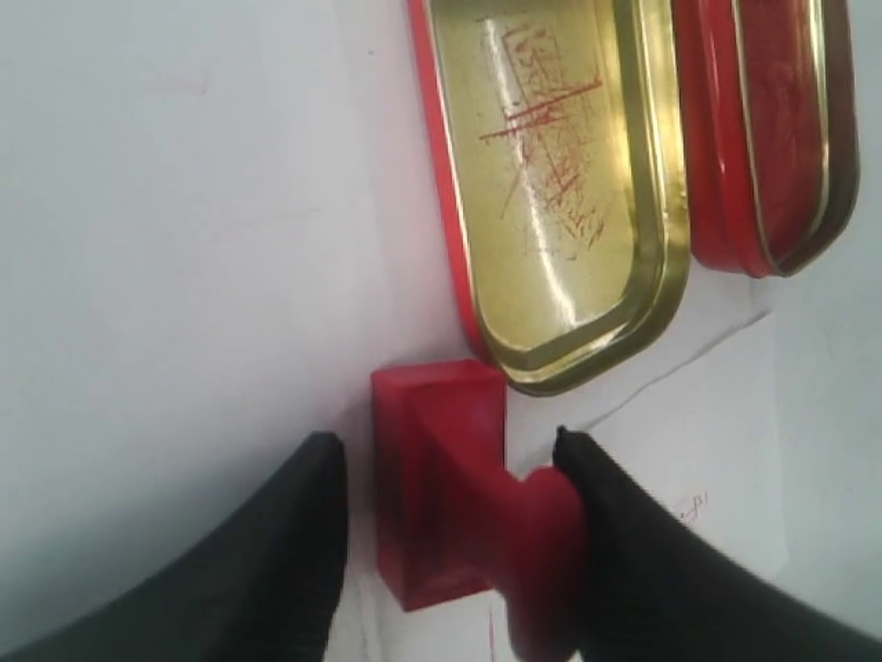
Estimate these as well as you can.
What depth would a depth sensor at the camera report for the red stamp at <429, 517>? Approximately 4.6in
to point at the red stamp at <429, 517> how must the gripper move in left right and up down 0.1in left, 0.2in down
